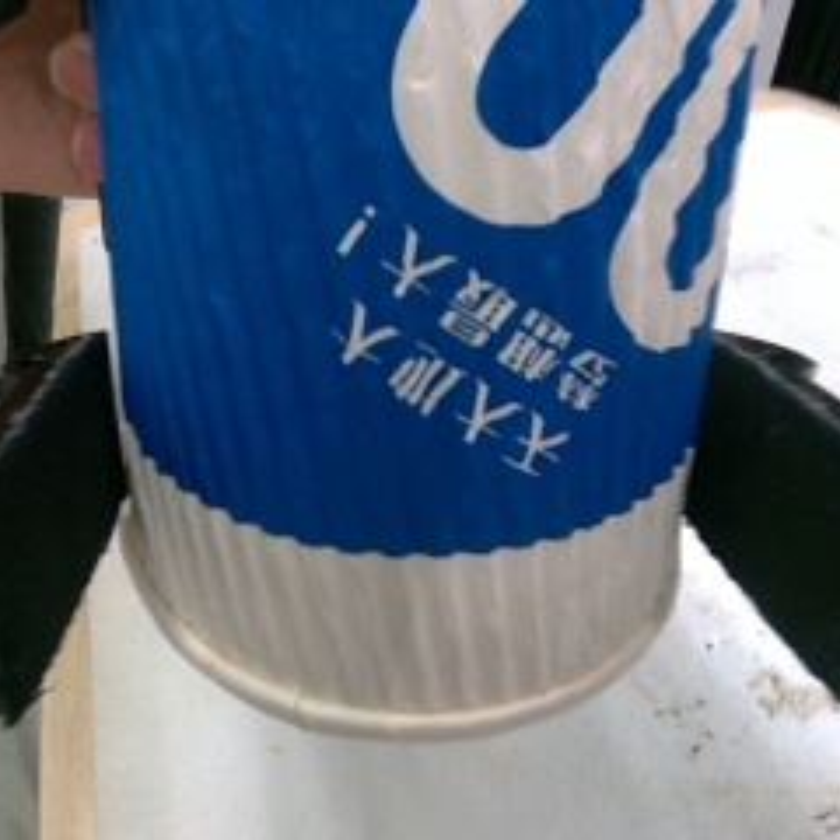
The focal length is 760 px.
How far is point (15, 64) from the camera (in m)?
0.178
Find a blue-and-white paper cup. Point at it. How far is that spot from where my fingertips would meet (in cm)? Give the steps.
Where the fingertips would meet: pixel (396, 463), depth ≈ 11.2 cm
Blue-and-white paper cup: pixel (421, 180), depth ≈ 6.9 cm
Forward = object depth - fingertip depth = 6.9 - 11.2 = -4.3 cm
Right of the fingertips ≈ -0.1 cm
Down from the fingertips ≈ -2.8 cm
Straight-line distance = sqrt(forward^2 + right^2 + down^2) = sqrt((-4.3)^2 + (-0.1)^2 + (-2.8)^2) = 5.1 cm
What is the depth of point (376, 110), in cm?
6.6
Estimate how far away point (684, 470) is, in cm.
9.5
